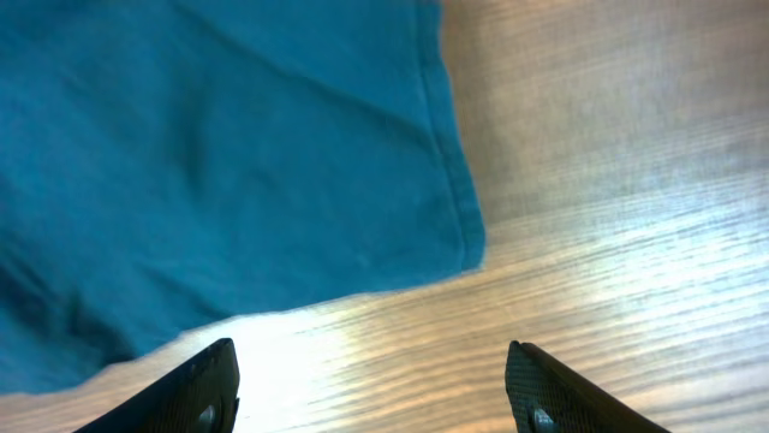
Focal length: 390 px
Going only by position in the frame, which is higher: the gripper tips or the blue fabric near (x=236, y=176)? The blue fabric near (x=236, y=176) is higher in the frame.
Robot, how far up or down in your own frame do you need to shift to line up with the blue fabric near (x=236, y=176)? Go 1.0 centimetres up.
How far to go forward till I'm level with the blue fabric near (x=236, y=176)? Roughly 10.8 centimetres ahead of the tips.
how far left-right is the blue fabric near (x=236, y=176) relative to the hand 7.1 centimetres left, roughly.
